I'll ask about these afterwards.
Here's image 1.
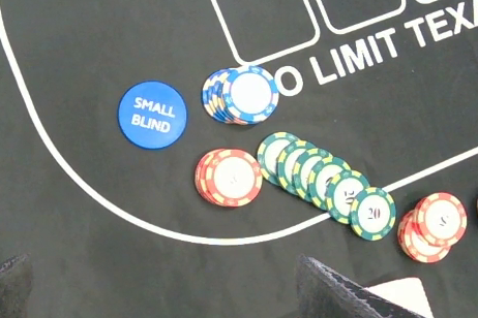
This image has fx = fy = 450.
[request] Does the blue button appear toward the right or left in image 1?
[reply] left
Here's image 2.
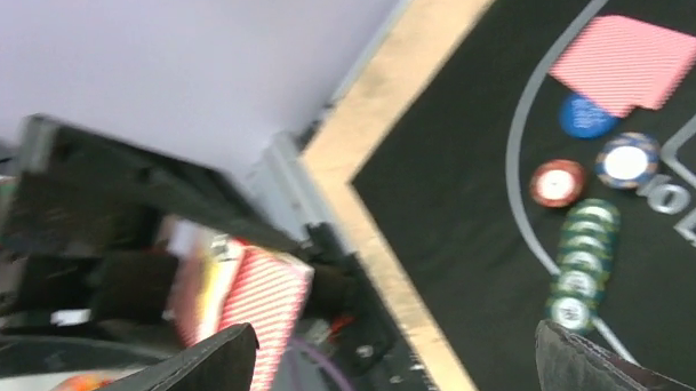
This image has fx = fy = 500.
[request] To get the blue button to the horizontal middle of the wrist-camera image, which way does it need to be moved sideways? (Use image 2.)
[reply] left
